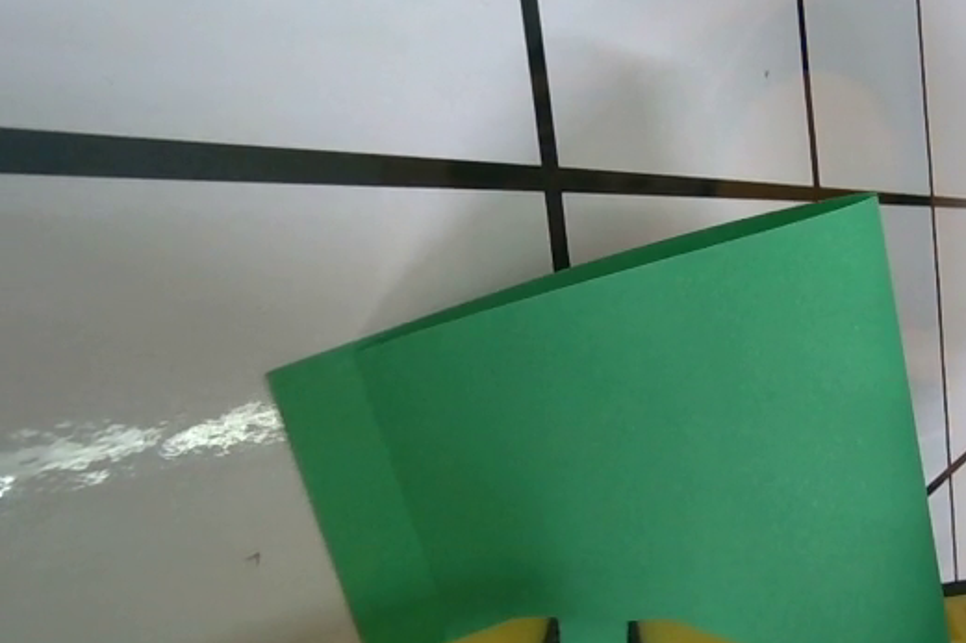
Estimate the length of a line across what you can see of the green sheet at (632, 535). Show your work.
True size ≈ 8.5 cm
Edge pixels: (355, 614), (917, 454)
Size in the image = √((917 − 355)² + (614 − 454)²) = 584 px
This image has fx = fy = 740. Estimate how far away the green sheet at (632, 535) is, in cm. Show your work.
Distance from the camera = focal length × true size / size in the image = 740 × 8.5 / 584 = 10.8 cm
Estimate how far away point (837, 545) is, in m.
0.11
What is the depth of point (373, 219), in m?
0.09
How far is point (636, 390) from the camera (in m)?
0.10
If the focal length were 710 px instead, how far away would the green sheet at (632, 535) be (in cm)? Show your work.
Distance from the camera = focal length × true size / size in the image = 710 × 8.5 / 584 = 10.3 cm
